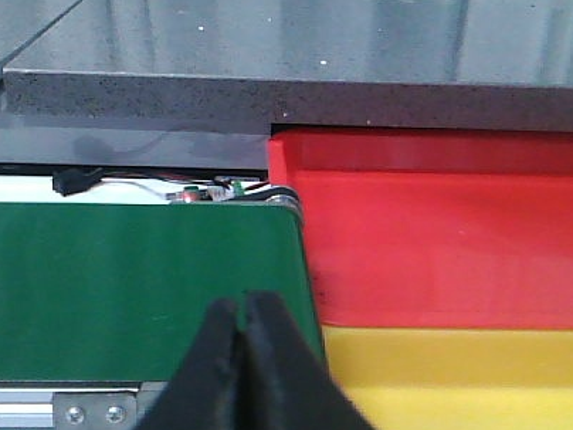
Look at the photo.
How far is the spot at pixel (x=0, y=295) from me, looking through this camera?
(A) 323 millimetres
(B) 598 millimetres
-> A
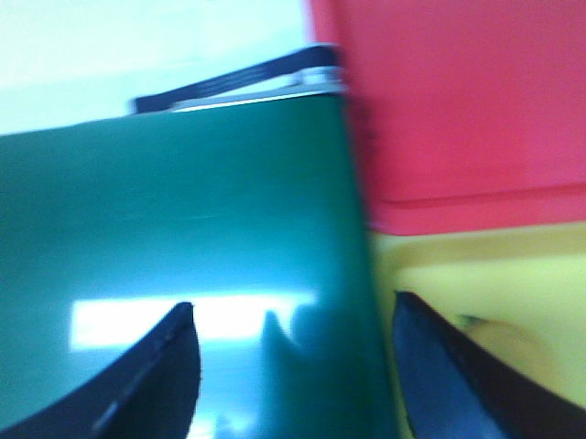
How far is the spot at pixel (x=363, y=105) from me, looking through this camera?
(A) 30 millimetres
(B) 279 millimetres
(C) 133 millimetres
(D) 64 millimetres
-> B
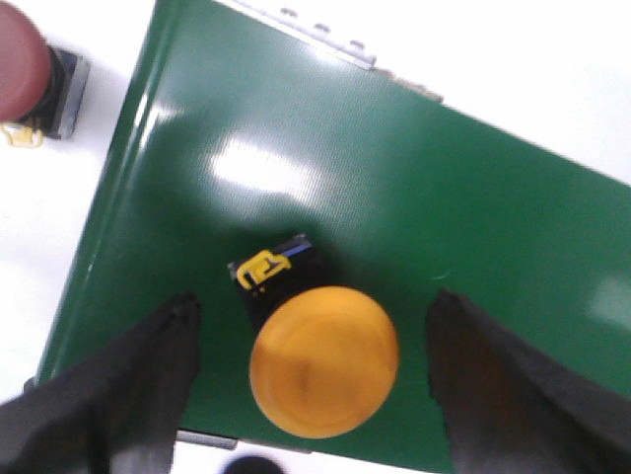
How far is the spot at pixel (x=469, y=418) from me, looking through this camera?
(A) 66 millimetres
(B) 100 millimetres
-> B
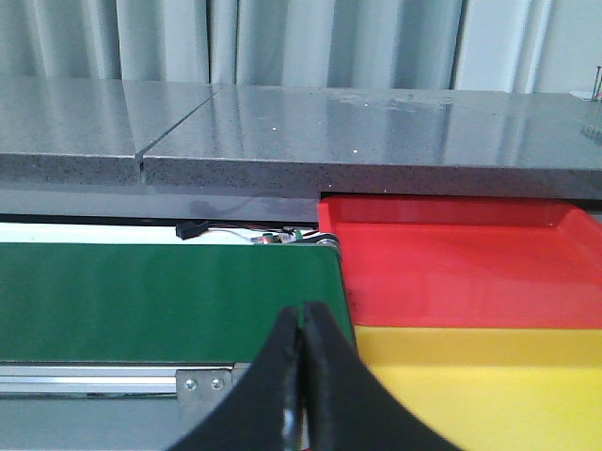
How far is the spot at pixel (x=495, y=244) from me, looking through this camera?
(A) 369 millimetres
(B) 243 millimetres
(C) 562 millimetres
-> C
